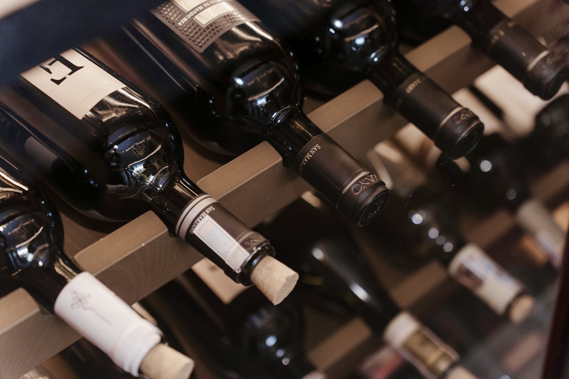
Query: Quick check: width of the natural cork stopper near (273, 279)? Use a full sentence.
Result: The natural cork stopper near (273, 279) is roughly 20 mm across.
Query: Straight-line distance, the bottle neck near (48, 279) to the natural cork stopper near (273, 279)? Use a full sentence.
Result: The distance separating the bottle neck near (48, 279) and the natural cork stopper near (273, 279) is roughly 127 mm.
Query: 13 mm wide hole, the bottle neck near (48, 279) pass or not
Result: no
Query: Find the depth of the bottle neck near (48, 279). Use a full sentence.
Result: Measured from the camera, the bottle neck near (48, 279) is 521 mm away.
Query: How far back from the lens is the natural cork stopper near (273, 279)? Use a full sentence.
Result: The distance between the lens and the natural cork stopper near (273, 279) is 516 mm.
